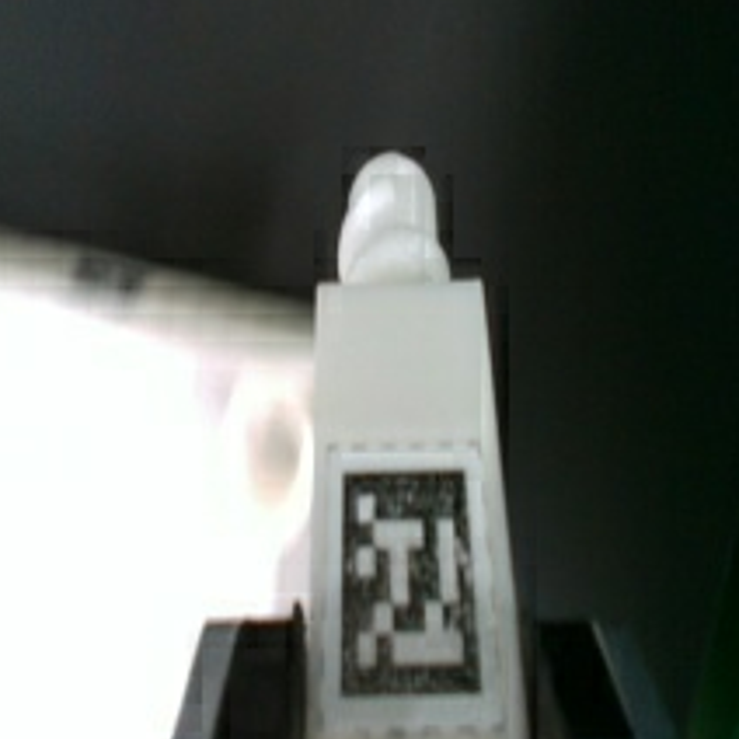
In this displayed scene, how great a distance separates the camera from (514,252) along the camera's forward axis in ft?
0.678

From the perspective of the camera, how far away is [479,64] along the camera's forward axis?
196 millimetres

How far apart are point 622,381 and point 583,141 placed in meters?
0.057

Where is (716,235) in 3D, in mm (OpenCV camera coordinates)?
(135, -29, 214)

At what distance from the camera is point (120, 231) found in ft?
0.636

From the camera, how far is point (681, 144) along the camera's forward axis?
0.206 m

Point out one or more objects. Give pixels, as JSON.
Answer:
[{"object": "leg", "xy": [402, 433]}]

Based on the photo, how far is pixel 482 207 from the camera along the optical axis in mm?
203

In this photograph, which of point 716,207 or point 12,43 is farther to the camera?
point 716,207

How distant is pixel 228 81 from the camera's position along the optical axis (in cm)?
19.1

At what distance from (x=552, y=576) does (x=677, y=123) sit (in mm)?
110

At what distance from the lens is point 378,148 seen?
0.197 meters

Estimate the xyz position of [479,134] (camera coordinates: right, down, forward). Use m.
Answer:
(0.040, -0.048, 0.199)

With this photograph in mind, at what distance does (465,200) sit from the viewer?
20.2 centimetres

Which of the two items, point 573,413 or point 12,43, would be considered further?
point 573,413

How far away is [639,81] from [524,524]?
0.340 feet
